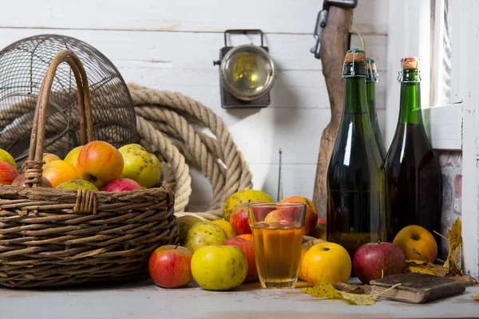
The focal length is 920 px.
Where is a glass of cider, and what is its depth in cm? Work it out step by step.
Pixel: (277, 241)
Opposite edges: (276, 202), (279, 287)
Span in the image = √((279 - 276)² + (287 - 202)²) = 85 px
Real span ≈ 11.8 cm
Depth = focal length × real span / span in the image = 920 × 11.8 / 85 = 127.7 cm
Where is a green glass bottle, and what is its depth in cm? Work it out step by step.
Pixel: (355, 167)
Opposite edges: (352, 257), (355, 49)
Span in the image = √((355 - 352)² + (257 - 49)²) = 208 px
Real span ≈ 31.3 cm
Depth = focal length × real span / span in the image = 920 × 31.3 / 208 = 138.4 cm
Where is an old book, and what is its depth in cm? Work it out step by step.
Pixel: (416, 287)
Opposite edges: (371, 287), (465, 288)
Span in the image = √((465 - 371)² + (288 - 287)²) = 94 px
Real span ≈ 12.5 cm
Depth = focal length × real span / span in the image = 920 × 12.5 / 94 = 122.3 cm
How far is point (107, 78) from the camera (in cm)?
169.4
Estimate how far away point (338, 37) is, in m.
1.775
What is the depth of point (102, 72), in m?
1.705
